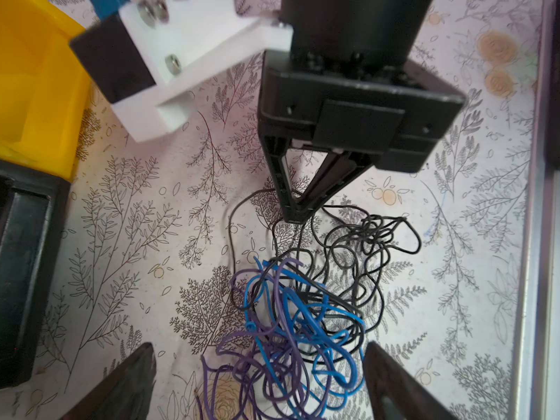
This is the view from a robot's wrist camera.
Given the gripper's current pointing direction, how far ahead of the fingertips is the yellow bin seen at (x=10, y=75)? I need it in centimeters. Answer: About 19.3 centimeters
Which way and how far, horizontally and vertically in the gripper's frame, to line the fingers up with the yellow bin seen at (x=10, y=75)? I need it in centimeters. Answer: Left by 22.9 centimeters, then up by 10.3 centimeters
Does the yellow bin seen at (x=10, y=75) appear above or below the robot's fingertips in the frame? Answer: Above
